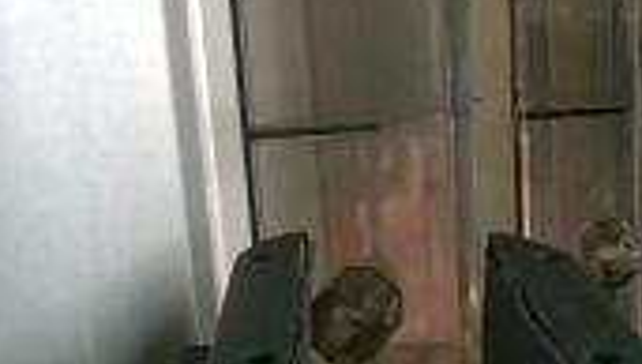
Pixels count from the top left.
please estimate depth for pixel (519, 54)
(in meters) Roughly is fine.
0.14 m
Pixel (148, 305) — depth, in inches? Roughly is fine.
4 in
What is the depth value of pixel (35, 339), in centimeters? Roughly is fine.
8 cm
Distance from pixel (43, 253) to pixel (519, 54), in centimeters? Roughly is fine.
9 cm
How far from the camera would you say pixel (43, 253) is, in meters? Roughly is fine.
0.08 m
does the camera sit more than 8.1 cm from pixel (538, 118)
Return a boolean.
true
